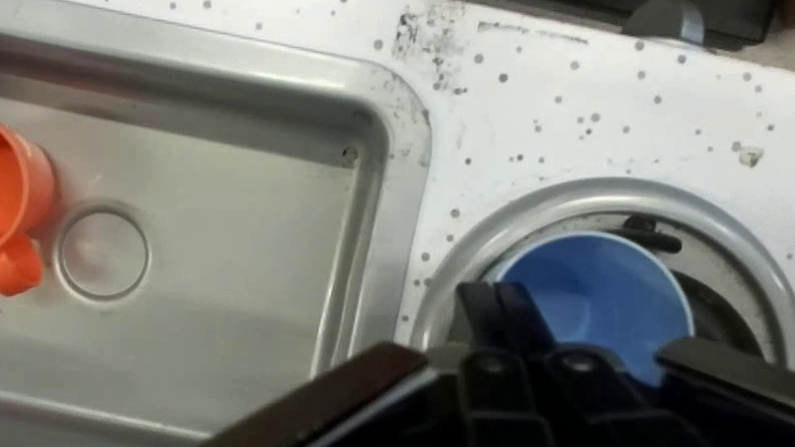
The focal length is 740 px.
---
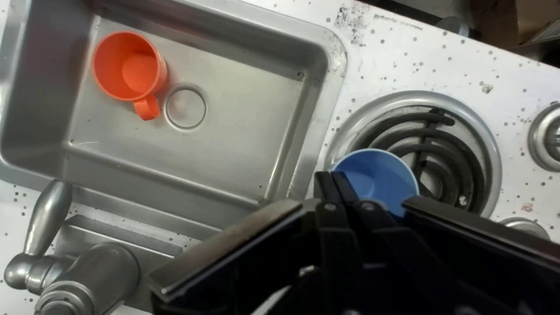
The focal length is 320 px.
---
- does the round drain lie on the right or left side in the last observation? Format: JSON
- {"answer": "left"}
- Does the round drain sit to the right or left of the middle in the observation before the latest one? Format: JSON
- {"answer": "left"}
